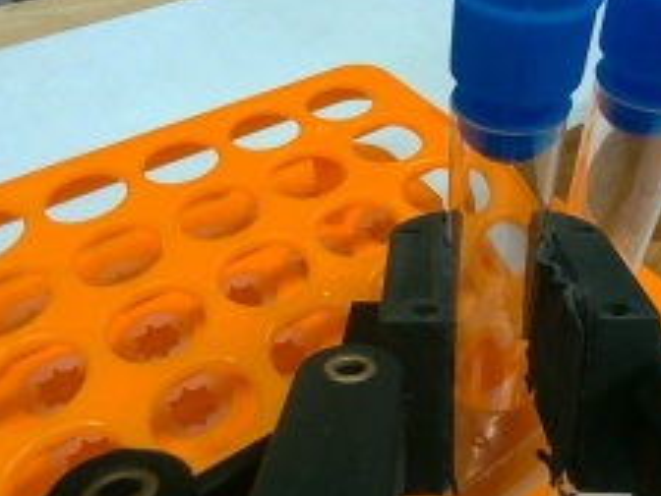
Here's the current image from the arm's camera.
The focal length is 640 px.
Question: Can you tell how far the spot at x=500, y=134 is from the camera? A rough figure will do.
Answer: Its depth is about 6 centimetres.

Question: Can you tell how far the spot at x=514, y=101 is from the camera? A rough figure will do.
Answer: Its depth is about 6 centimetres.

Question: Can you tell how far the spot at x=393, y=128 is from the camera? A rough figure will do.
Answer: Its depth is about 18 centimetres.

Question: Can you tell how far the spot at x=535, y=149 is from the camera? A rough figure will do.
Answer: Its depth is about 6 centimetres.

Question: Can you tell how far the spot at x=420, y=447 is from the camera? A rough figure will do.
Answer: Its depth is about 8 centimetres.

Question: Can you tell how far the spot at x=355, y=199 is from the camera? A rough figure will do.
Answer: Its depth is about 15 centimetres.

